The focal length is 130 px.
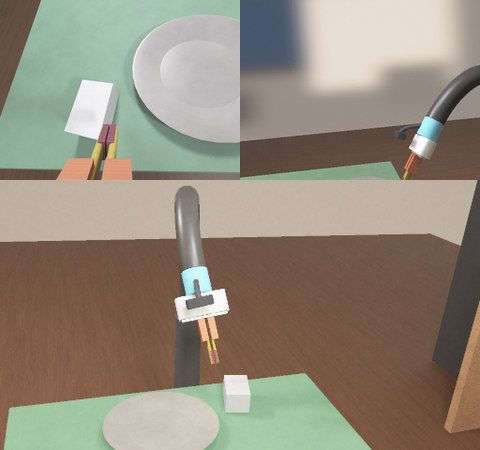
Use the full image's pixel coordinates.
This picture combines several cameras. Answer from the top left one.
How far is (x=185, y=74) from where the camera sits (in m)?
0.244

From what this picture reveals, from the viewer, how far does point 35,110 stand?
0.915 ft

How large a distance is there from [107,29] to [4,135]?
1.109 feet

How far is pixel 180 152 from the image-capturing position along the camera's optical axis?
0.201m

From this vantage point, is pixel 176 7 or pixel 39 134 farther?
pixel 176 7

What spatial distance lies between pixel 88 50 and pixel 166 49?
0.183m

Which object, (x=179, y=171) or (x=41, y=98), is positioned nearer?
(x=179, y=171)

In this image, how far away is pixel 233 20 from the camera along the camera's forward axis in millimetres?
251

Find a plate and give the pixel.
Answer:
[193,76]

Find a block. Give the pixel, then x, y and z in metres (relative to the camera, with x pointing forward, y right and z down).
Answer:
(92,108), at (0.200, -0.043, 0.030)

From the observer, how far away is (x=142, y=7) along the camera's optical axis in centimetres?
34.3

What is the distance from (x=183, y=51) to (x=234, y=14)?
14.9 cm

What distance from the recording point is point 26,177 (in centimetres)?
100.8

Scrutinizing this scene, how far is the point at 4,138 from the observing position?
267 mm

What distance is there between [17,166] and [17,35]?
2.143 m

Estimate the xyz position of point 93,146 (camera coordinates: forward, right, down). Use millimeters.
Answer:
(228, -47, 100)

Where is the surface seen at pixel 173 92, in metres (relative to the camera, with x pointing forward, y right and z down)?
(0.235, 0.099, 0.004)

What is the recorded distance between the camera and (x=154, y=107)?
0.708 ft

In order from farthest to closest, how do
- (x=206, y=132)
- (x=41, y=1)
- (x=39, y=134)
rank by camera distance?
(x=41, y=1), (x=39, y=134), (x=206, y=132)
